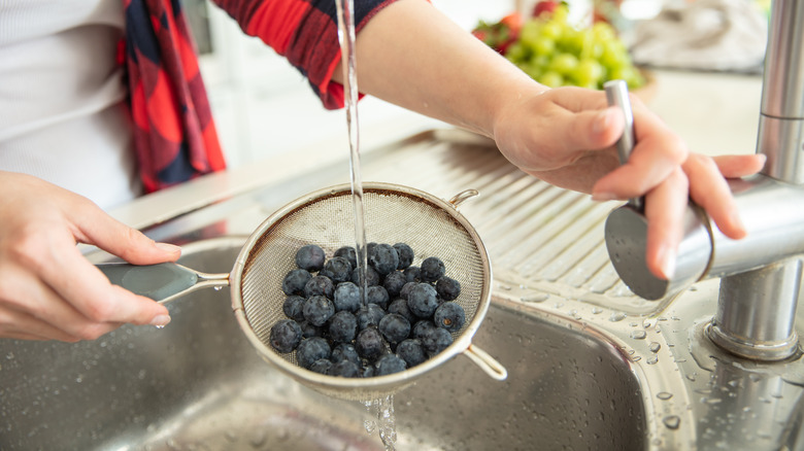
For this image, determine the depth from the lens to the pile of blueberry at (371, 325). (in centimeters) About 51 cm.
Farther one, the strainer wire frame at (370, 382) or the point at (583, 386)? The point at (583, 386).
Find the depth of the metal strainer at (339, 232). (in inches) About 24 in.
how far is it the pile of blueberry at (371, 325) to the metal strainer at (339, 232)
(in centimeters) About 11 cm.
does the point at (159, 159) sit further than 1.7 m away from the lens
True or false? False.
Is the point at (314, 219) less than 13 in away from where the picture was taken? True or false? False.
